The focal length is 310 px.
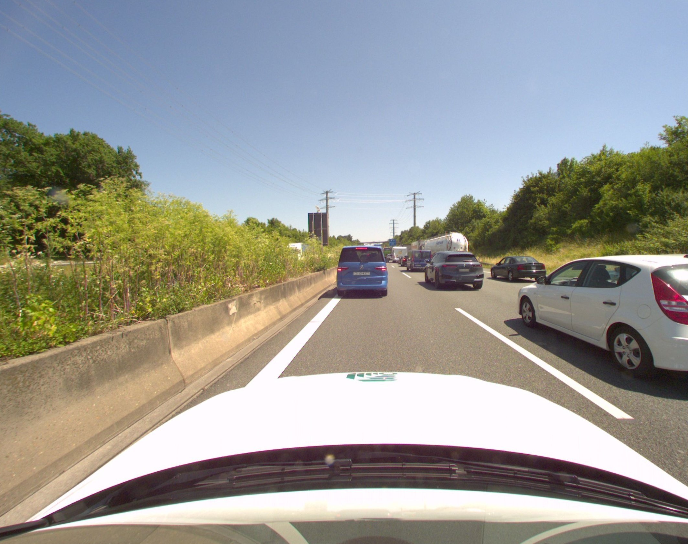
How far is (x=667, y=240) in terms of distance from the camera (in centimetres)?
1668

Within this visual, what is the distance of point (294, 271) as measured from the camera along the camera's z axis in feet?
36.7

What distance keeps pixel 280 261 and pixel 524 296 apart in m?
6.13

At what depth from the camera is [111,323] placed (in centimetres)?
353

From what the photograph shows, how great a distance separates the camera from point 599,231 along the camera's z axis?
2872 centimetres

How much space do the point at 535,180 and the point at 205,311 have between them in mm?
47419

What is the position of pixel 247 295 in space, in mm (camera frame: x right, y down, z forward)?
(-1886, 455, 6418)

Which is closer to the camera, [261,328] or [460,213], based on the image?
[261,328]

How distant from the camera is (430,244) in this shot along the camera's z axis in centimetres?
3903

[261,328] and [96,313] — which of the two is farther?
[261,328]

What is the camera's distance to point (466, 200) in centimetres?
7092

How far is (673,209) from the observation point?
2041 cm

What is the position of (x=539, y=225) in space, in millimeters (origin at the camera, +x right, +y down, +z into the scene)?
(24214, -5655, 36598)

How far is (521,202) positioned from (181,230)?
45.7 m

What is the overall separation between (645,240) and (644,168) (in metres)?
7.67

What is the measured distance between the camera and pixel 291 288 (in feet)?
31.6

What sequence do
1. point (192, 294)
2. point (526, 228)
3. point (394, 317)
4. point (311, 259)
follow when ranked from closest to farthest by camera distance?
point (192, 294) < point (394, 317) < point (311, 259) < point (526, 228)

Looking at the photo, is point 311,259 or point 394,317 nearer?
point 394,317

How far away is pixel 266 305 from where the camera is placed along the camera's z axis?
23.8 feet

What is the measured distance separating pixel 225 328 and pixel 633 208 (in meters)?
30.2

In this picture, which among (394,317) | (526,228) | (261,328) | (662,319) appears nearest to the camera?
(662,319)

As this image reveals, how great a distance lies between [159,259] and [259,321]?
9.44 ft

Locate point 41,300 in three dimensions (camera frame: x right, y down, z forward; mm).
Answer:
(-2915, 258, 3289)
